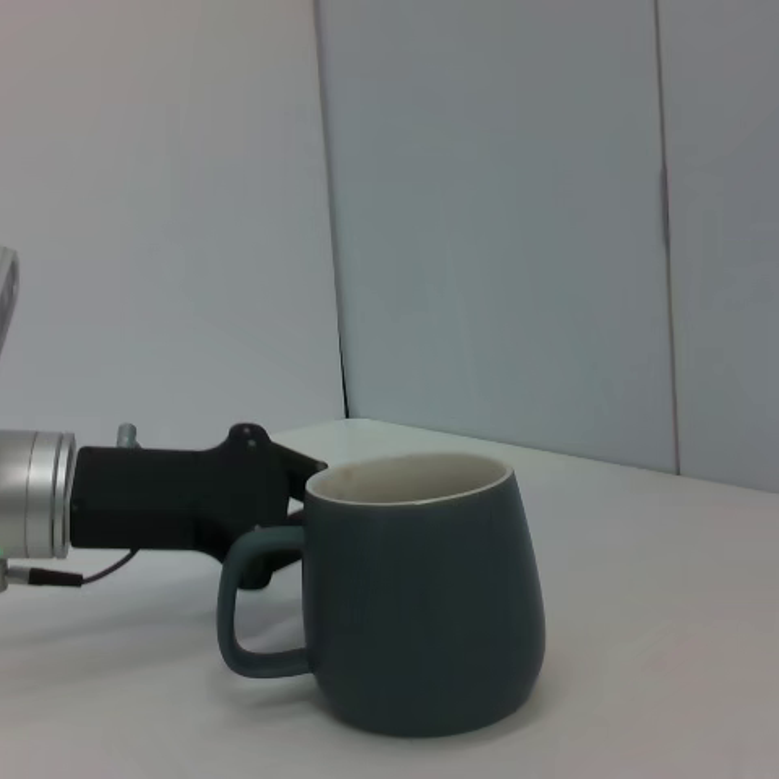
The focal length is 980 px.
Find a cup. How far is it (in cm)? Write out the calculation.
Position in the image: (426, 596)
Opposite edges: (380, 458), (380, 734)
Apparent span = 734 - 458 = 276 px
Real span ≈ 11.0 cm
Depth = focal length · real span / apparent span = 980 · 11.0 / 276 = 39.1 cm
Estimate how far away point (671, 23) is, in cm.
60.9
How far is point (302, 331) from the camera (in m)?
0.96
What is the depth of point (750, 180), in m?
0.58
